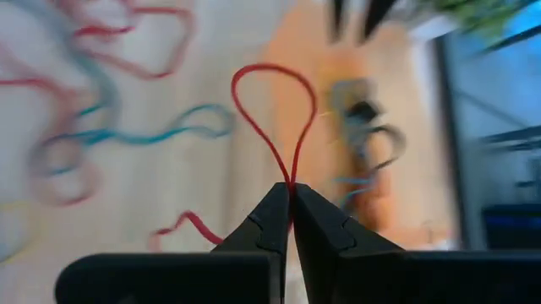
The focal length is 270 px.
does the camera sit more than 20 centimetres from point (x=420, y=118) yes
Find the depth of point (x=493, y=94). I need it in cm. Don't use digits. two hundred ninety centimetres
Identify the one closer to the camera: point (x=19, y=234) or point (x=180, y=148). point (x=19, y=234)
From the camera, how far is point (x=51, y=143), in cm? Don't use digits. nineteen centimetres
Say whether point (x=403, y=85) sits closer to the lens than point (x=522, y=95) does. yes
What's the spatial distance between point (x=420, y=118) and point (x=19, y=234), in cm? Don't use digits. fifty centimetres
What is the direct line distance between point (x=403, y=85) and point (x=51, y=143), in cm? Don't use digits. forty-five centimetres
